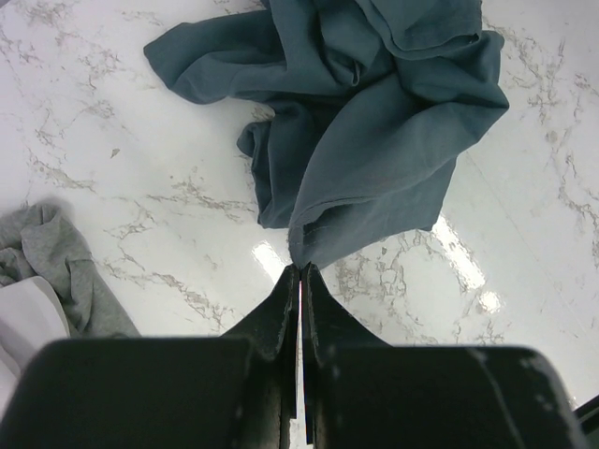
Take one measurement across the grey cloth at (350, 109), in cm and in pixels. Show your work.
True size ≈ 24.5 cm
Edges: (240, 149), (499, 57)
Size in the image = √((499 − 240)² + (149 − 57)²) = 275 px
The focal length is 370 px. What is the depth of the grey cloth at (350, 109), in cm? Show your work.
Distance = focal length × true size ÷ size in the image = 370 × 24.5 ÷ 275 = 33.0 cm
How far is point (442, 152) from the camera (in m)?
0.30
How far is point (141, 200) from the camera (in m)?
0.38
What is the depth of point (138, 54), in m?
0.36
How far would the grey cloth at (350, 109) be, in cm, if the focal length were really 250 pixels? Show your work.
Distance = focal length × true size ÷ size in the image = 250 × 24.5 ÷ 275 = 22.3 cm
